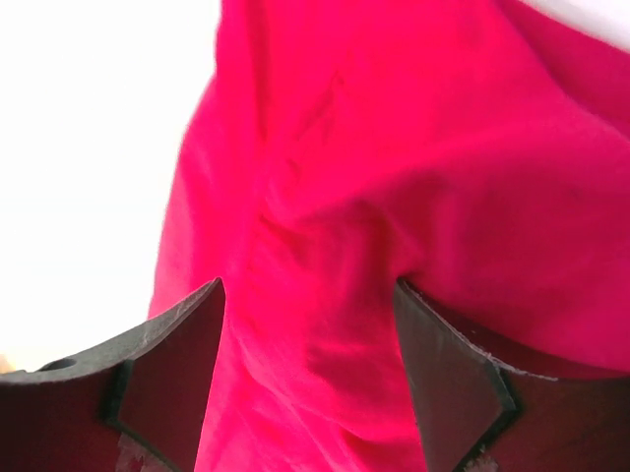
distance from camera to the surface at (552,269)?
[A] 18.6 centimetres [B] 11.8 centimetres

B

Distance of the surface at (191,29) relative to the surface at (620,261)?
[A] 21.1 centimetres [B] 13.5 centimetres

A

I want to know how far the surface at (49,208) is from the camera.
[A] 21.5 centimetres [B] 13.4 centimetres [C] 34.6 centimetres

C

From this vantage point, how far off is the surface at (218,206)?
[A] 12.6 centimetres [B] 18.9 centimetres

B

Which of these two is further from the camera: the surface at (191,29), the surface at (620,261)?
[A] the surface at (620,261) [B] the surface at (191,29)

B

distance camera the surface at (273,374)
[A] 40.8 centimetres [B] 27.2 centimetres [C] 18.1 centimetres [D] 12.0 centimetres

C

